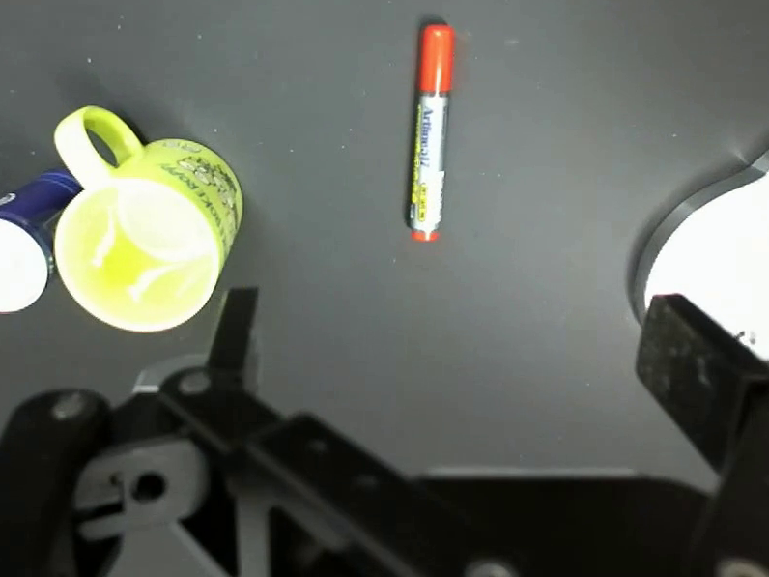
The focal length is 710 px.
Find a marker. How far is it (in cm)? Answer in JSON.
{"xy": [431, 136], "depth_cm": 42.7}
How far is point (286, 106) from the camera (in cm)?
43.8
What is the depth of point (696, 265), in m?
0.45
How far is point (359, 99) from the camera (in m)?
0.43
